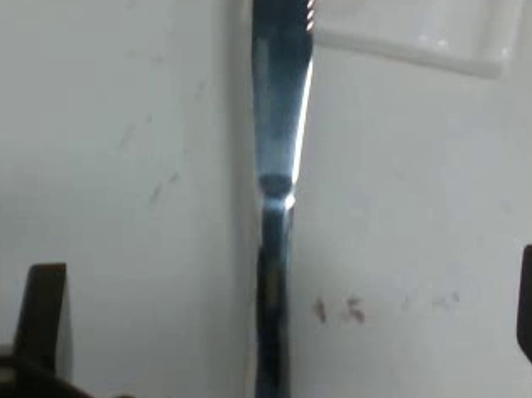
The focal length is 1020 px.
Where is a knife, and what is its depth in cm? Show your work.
Position in the image: (281, 53)
Endpoints: (253, 118), (304, 118)
Span in pixels = 304 - 253 = 51 px
True span ~ 1.4 cm
Distance = focal length * true span / span in pixels = 1020 * 1.4 / 51 = 28.0 cm
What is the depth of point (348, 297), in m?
0.287
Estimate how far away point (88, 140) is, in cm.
30.5
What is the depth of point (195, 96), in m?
0.301
